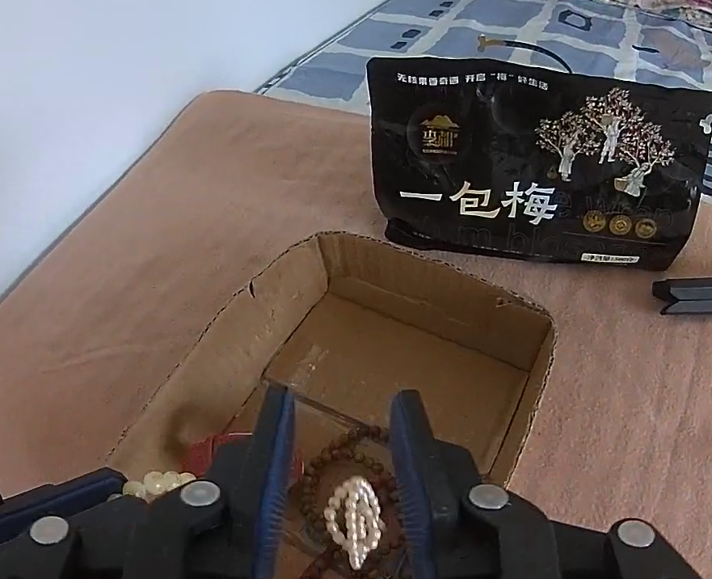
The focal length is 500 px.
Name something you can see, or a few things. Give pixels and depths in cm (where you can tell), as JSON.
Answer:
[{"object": "cardboard box", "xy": [524, 348], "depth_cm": 28.6}, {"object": "white pearl strand", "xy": [355, 517]}]

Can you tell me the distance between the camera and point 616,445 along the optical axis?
263mm

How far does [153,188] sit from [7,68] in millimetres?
196

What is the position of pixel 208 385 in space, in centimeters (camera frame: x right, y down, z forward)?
(-8.6, 5.7, 27.9)

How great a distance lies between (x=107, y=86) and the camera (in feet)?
1.438

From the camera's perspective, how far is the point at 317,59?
0.653 meters

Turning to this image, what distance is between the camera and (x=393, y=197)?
1.148ft

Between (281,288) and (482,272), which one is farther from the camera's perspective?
(482,272)

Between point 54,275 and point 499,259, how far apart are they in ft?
1.294

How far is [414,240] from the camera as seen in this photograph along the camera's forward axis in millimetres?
381

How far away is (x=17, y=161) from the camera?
1.241 ft

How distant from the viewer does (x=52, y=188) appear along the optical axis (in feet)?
1.394

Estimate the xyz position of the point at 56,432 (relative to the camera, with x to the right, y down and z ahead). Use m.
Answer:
(-0.216, 0.106, 0.305)

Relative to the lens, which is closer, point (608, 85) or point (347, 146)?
point (608, 85)

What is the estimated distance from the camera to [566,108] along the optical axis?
0.276 m

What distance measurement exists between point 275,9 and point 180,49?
0.568 ft

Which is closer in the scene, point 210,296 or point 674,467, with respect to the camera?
point 674,467

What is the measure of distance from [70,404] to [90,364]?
37 mm
